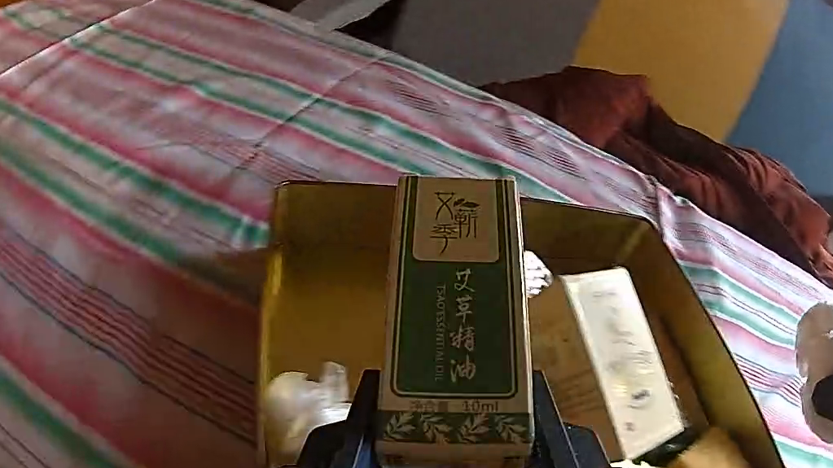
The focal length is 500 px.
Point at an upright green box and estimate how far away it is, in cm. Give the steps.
Pixel: (459, 326)
Opposite edges: (386, 322), (527, 319)
Apparent span = √((527 − 386)² + (322 − 319)²) = 141 px
Real span ≈ 3.1 cm
Depth = focal length × real span / apparent span = 500 × 3.1 / 141 = 11.0 cm
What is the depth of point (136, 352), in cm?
22.6
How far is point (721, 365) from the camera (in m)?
0.288
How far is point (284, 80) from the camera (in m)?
0.459
